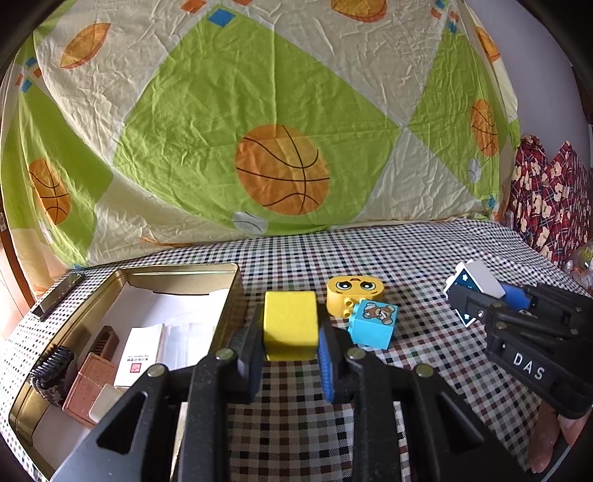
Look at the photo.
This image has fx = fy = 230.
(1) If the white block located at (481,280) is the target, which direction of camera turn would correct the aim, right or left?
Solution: right
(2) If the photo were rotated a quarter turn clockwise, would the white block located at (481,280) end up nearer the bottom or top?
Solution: bottom
